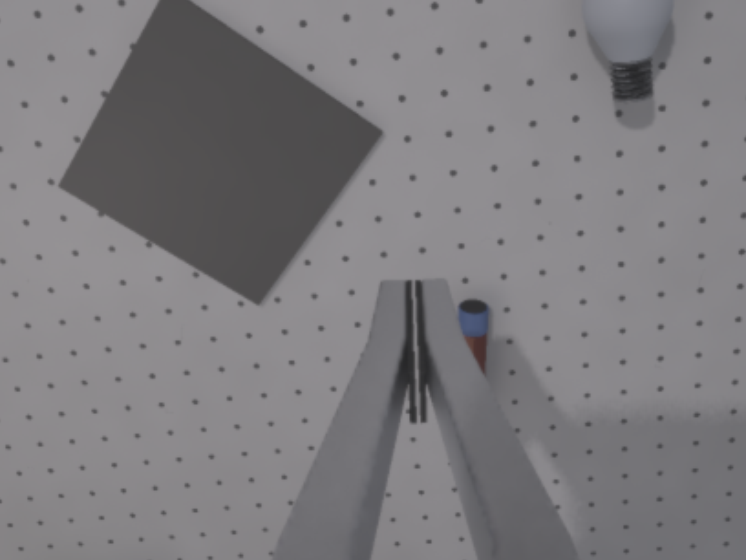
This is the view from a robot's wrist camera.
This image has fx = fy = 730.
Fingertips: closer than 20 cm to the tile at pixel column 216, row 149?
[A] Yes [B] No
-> A
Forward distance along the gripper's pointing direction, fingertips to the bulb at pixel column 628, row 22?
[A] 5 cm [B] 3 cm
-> A
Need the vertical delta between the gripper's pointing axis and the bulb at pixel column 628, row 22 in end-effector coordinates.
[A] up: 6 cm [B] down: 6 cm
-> A
